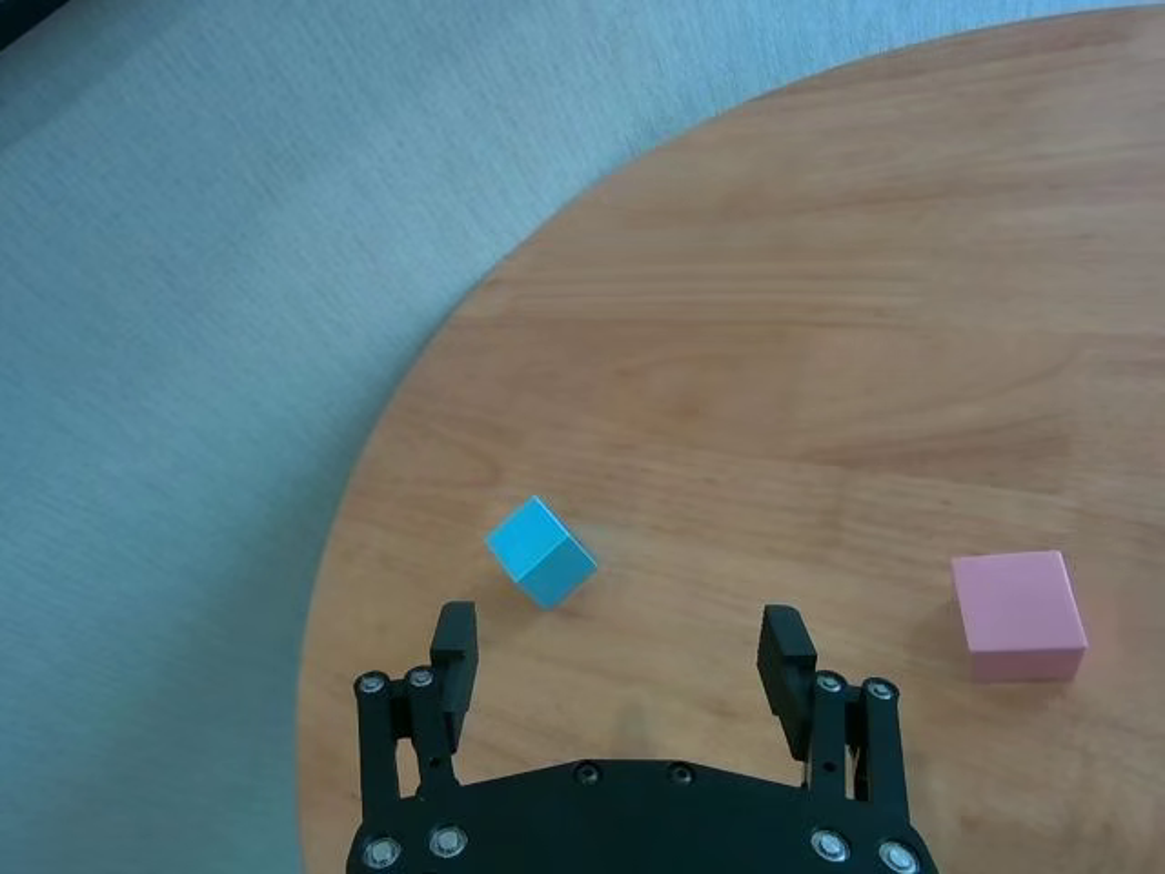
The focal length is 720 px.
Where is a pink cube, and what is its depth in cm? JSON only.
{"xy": [1022, 618], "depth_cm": 20.7}
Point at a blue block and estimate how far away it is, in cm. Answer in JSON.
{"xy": [539, 554], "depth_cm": 29.4}
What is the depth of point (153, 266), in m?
0.376
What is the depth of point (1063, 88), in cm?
35.9
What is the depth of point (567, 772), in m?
0.113
